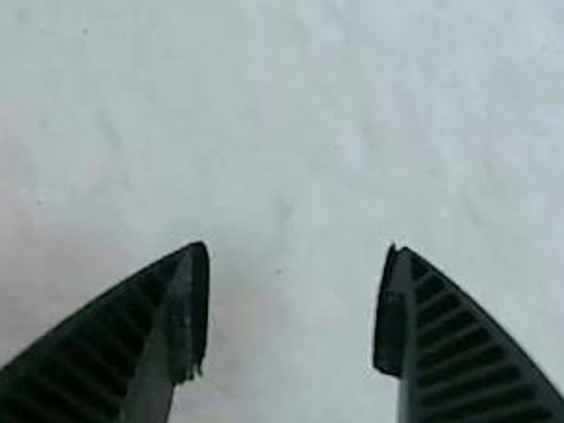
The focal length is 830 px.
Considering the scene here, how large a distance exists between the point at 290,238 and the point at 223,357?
2.9 centimetres

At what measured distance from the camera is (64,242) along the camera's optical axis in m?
0.188

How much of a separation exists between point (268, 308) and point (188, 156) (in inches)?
1.55

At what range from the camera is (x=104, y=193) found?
190 millimetres

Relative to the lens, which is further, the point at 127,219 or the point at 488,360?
the point at 127,219

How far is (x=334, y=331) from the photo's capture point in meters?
0.177

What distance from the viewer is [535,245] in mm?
177

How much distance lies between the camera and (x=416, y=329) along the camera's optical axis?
0.117 metres

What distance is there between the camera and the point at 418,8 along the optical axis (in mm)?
192

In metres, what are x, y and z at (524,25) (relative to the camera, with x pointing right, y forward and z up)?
(0.054, 0.188, 0.042)

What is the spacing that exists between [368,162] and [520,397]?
9.1cm

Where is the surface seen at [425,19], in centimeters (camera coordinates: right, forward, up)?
(3.3, 19.1, 4.4)

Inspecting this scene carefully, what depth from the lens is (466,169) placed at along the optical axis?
0.182 m

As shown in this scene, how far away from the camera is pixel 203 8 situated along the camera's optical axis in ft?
0.649

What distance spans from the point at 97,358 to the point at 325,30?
10.7cm

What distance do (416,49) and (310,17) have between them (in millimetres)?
26

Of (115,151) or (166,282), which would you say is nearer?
(166,282)

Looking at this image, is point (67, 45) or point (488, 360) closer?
point (488, 360)

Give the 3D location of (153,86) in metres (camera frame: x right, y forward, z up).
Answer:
(-0.030, 0.195, 0.029)

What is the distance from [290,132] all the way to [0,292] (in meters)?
0.075

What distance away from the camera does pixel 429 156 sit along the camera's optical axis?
0.602 ft
